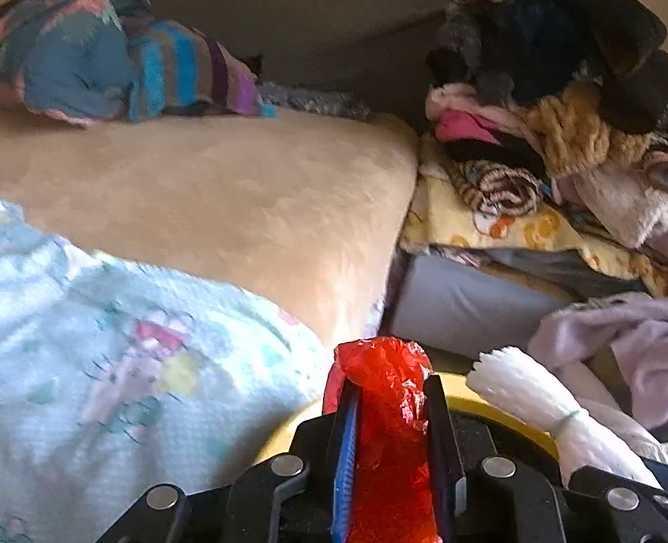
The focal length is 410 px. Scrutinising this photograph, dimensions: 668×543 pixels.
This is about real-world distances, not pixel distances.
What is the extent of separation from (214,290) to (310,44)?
1246 millimetres

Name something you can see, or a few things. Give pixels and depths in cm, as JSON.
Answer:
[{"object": "crumpled red plastic bag", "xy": [403, 516], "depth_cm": 9.9}, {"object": "light blue printed blanket", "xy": [63, 329], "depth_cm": 28.8}]

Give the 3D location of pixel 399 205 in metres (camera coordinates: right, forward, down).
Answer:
(0.136, 0.844, -0.139)

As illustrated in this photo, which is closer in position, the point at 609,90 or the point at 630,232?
the point at 609,90

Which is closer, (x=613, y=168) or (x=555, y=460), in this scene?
(x=555, y=460)

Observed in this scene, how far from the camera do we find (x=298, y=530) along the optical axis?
0.062 meters

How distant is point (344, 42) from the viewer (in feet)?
4.227

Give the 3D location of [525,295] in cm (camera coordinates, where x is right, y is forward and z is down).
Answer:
(44.6, 88.6, 5.5)

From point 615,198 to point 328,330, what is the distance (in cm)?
69.7

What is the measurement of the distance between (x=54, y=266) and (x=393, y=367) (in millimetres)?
361

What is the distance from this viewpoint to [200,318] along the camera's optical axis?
0.321 meters

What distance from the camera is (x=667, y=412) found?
1.540 feet

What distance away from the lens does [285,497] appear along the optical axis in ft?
0.225

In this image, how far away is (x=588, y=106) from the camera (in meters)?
0.691

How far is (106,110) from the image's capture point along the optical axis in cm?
86.2

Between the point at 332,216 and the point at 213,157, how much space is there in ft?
0.970

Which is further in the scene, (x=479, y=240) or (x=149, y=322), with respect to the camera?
(x=479, y=240)

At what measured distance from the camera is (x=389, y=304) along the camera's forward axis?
1.009 m
